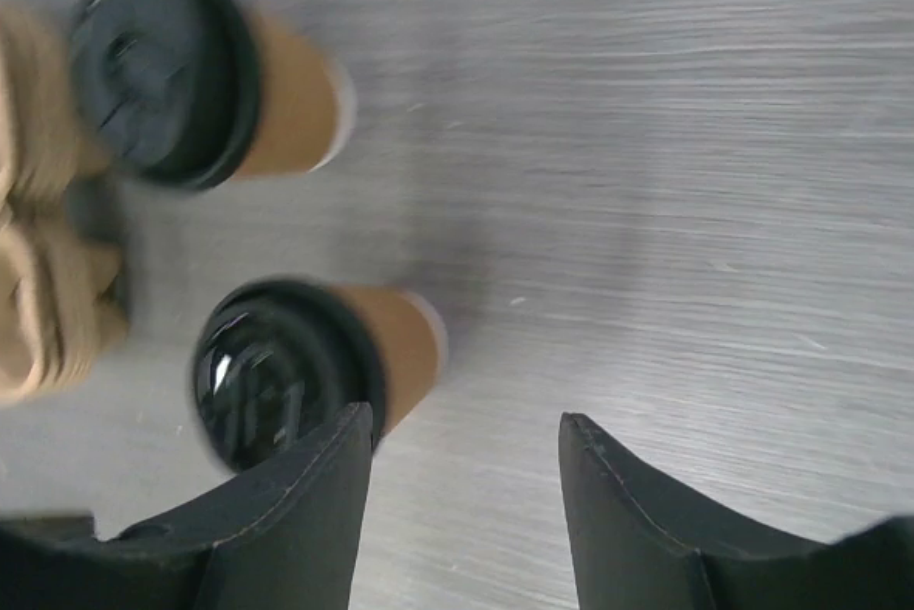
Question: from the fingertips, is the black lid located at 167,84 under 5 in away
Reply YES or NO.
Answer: NO

